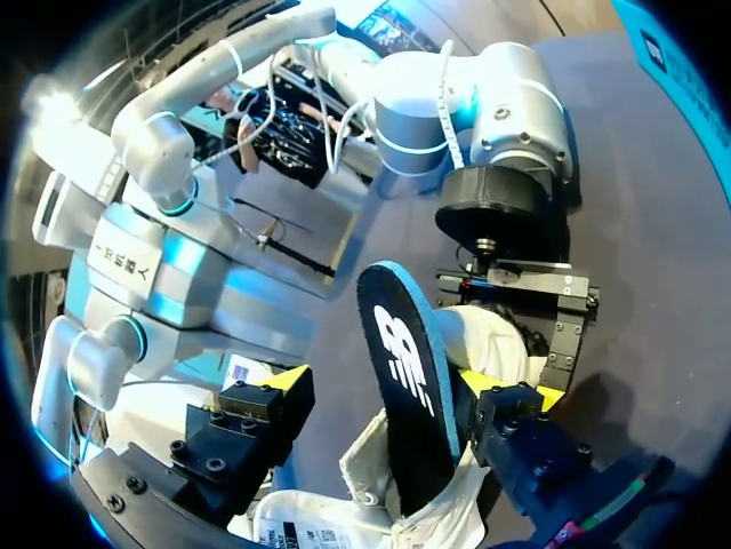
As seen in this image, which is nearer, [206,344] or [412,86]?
[412,86]

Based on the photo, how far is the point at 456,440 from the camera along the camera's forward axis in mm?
91

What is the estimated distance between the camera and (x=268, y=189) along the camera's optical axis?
6.513 ft

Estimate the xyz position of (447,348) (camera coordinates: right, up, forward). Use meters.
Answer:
(0.030, -0.030, 0.104)

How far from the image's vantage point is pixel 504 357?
0.368ft

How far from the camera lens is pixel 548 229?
0.350ft

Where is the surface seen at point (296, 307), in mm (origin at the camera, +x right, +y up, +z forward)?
(-276, -83, 740)

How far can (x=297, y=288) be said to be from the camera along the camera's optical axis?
784mm

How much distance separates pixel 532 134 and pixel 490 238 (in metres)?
0.10

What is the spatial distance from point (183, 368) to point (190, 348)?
1597 millimetres

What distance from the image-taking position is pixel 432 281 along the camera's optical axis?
285 millimetres

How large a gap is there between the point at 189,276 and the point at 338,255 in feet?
6.66

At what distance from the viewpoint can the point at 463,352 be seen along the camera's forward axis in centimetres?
10.5

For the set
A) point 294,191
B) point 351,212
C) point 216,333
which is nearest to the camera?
point 216,333

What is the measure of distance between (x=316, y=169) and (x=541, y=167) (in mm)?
1105

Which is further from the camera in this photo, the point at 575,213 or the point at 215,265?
the point at 215,265

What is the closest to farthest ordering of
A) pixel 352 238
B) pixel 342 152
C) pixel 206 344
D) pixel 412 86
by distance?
1. pixel 412 86
2. pixel 352 238
3. pixel 206 344
4. pixel 342 152

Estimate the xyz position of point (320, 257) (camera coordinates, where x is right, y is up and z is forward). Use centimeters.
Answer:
(-63.0, 23.9, 240.0)

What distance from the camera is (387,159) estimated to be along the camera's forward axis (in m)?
0.30

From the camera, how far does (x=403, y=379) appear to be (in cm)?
11.7

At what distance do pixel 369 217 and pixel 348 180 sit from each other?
0.78 m

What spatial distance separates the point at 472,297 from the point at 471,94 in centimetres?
20.2
